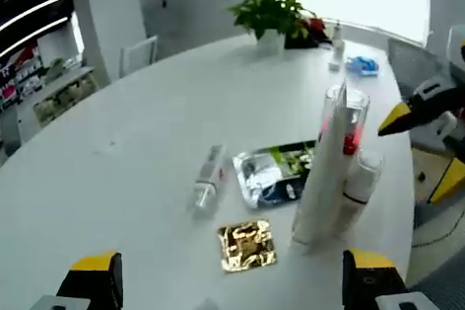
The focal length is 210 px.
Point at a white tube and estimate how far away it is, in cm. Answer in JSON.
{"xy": [320, 181], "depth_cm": 12.6}
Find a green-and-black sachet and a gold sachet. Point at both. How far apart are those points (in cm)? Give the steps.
Green-and-black sachet: at (278, 171), depth ≈ 31.1 cm
Gold sachet: at (246, 245), depth ≈ 23.3 cm
Difference across the image ≈ 10.1 cm
Depth difference = 31.1 − 23.3 = 7.8 cm
Straight-line distance = √(difference across the image² + depth difference²) = √(10.1² + 7.8²) = 12.8 cm
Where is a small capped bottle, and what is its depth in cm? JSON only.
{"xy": [359, 187], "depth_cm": 15.7}
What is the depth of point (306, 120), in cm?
41.4
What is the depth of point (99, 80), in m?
2.205
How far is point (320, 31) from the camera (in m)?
1.066
